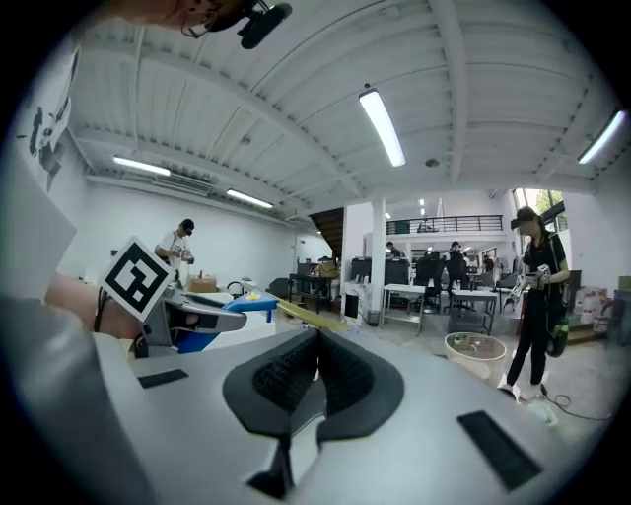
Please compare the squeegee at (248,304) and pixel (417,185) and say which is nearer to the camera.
the squeegee at (248,304)

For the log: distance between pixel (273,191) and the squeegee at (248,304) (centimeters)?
396.9 cm

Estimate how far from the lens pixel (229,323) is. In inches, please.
7.3 in

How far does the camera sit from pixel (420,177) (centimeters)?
259.6 cm

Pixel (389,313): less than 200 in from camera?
yes

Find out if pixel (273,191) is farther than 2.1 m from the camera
yes

